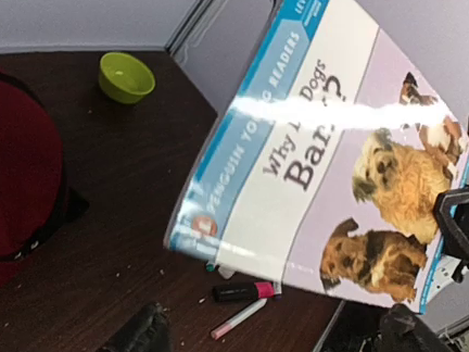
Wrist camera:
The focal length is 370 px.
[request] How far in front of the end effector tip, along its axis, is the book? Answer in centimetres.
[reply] 9.5
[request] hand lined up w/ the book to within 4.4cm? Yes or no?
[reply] Yes.
